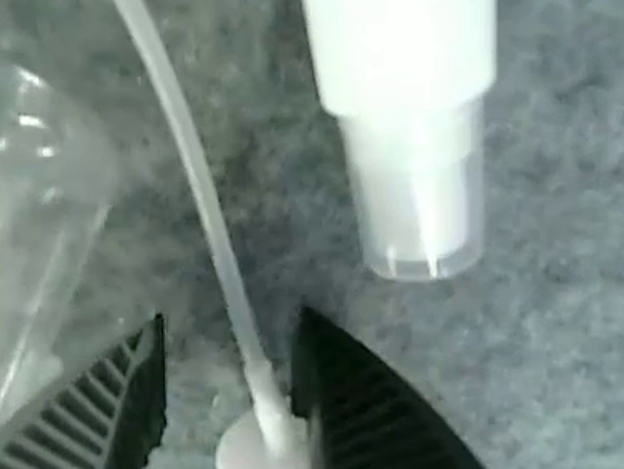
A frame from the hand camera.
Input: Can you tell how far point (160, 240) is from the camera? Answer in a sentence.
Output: The camera depth at point (160, 240) is 120 millimeters.
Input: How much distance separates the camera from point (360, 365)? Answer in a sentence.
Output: In this image, the depth of point (360, 365) is roughly 118 millimeters.
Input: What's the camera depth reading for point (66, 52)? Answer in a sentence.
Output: Measured from the camera, point (66, 52) is 108 millimeters away.
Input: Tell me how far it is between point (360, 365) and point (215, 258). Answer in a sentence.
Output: The real-world distance between point (360, 365) and point (215, 258) is approximately 30 millimeters.
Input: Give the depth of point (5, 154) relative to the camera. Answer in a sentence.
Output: Point (5, 154) lies at roughly 113 millimeters from the camera.
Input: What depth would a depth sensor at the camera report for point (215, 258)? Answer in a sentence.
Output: From where the picture was taken, point (215, 258) is about 121 millimeters away.
